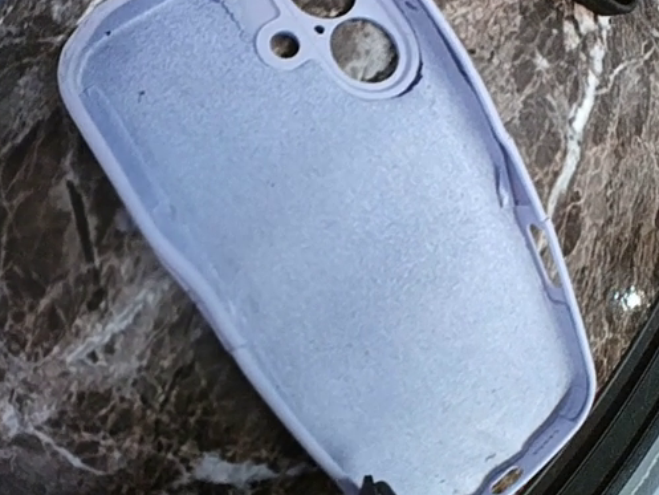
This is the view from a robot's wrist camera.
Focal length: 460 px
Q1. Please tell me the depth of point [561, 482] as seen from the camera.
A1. 5.2 inches

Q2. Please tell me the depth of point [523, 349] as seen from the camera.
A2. 4.4 inches

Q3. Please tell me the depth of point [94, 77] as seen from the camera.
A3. 3.0 inches

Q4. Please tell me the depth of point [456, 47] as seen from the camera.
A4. 4.0 inches

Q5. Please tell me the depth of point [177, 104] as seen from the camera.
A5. 3.2 inches

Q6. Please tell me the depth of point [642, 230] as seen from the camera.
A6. 5.3 inches

